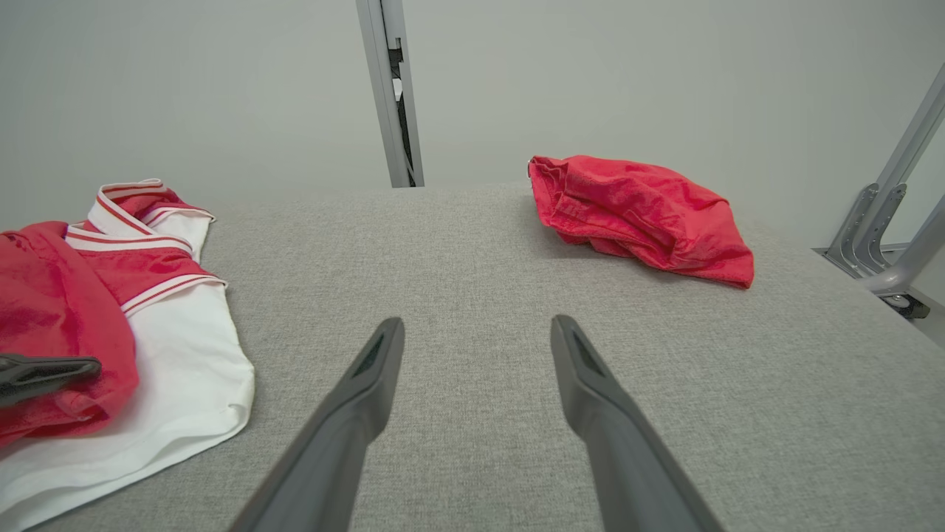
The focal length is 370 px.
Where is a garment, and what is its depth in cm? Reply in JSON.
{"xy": [624, 205], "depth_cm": 25.7}
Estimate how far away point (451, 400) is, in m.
0.186
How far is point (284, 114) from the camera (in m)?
0.645
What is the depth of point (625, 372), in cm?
19.8
